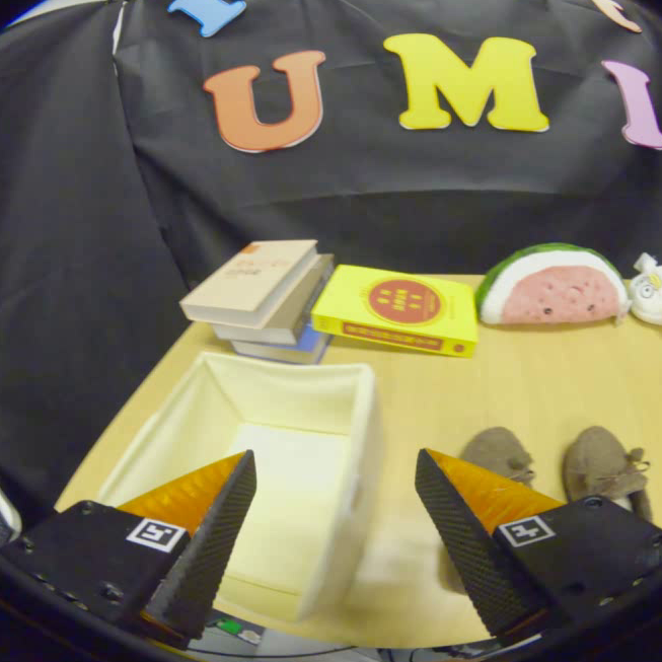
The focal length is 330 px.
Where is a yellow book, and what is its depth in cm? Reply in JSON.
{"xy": [398, 308], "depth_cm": 53.8}
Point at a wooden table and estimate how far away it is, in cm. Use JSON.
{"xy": [558, 375], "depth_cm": 42.5}
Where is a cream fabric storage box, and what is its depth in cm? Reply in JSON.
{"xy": [335, 385], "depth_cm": 30.4}
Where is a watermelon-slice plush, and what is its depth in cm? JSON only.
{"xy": [552, 287], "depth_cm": 47.1}
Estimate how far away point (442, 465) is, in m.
0.122
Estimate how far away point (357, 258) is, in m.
0.874
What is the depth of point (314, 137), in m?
0.705
